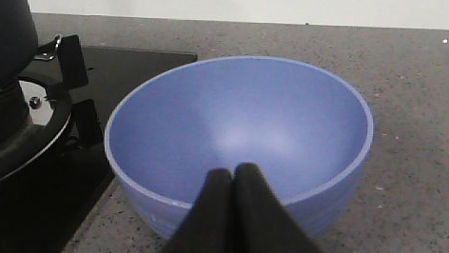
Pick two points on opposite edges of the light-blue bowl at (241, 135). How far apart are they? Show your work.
True size ≈ 13.6 cm
Opposite edges: (105, 150), (372, 143)
Size in the image = √((372 - 105)² + (150 - 143)²) = 267 px
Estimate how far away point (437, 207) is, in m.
0.29
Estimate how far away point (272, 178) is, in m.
0.31
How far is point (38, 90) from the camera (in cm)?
41.8
